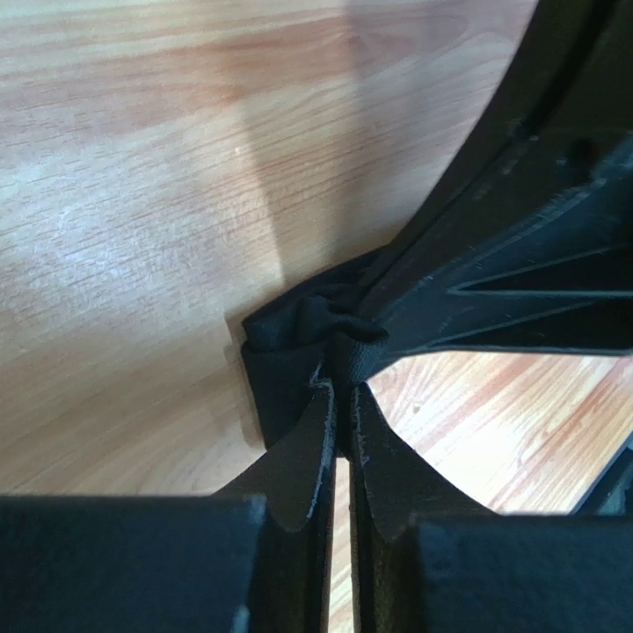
<question>How far forward must the end effector still travel before its fingertips draw level with the black cloth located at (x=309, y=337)? Reply in plain English.</question>
<answer>Approximately 11mm.</answer>
